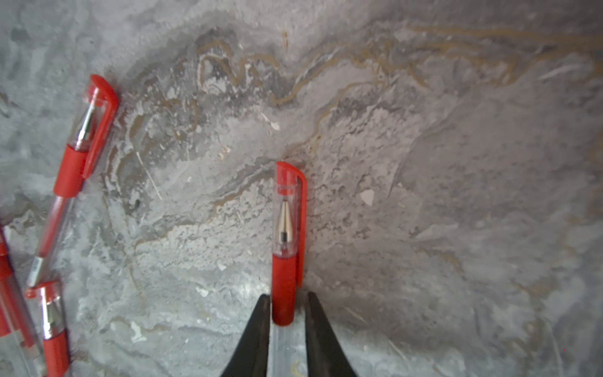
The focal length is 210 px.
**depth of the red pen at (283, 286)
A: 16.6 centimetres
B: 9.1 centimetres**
B

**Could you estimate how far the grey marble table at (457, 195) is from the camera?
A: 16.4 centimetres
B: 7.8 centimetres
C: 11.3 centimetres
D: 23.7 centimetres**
B

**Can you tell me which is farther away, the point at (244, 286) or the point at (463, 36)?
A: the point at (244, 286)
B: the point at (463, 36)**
A

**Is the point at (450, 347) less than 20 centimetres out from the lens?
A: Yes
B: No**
A

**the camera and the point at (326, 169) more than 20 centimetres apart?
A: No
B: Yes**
A

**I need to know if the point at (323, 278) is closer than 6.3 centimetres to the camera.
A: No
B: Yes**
A

